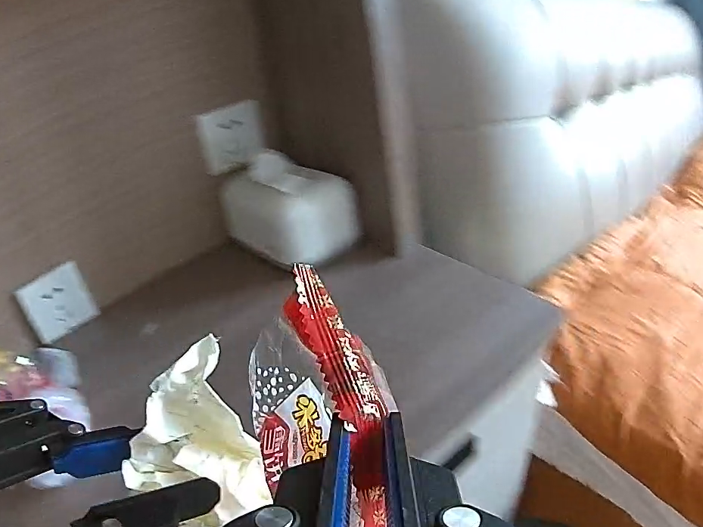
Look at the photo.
The vector from the white tissue box near (x=294, y=215) to the red-orange snack bag near (x=290, y=413) has a length of 38.3 centimeters.
For the white tissue box near (x=294, y=215), the width is 11.6 centimeters.
Of the white tissue box near (x=294, y=215) and the red-orange snack bag near (x=290, y=413), the one nearer the lens is the red-orange snack bag.
